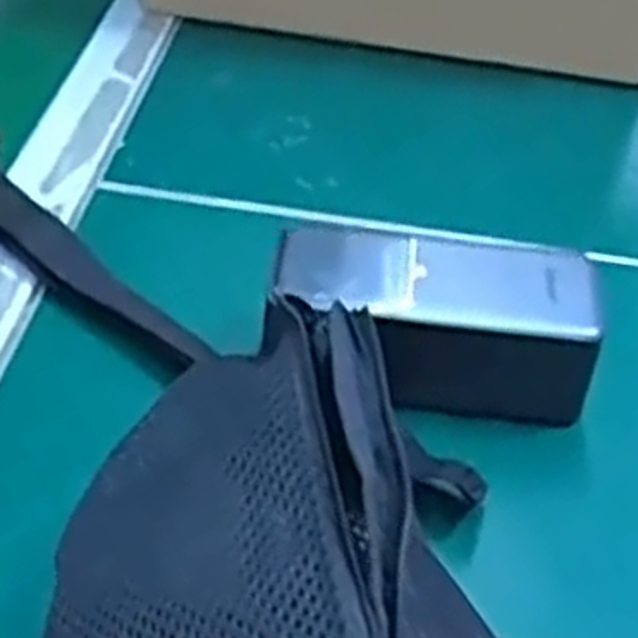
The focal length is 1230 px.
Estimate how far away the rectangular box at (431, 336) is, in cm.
49.5
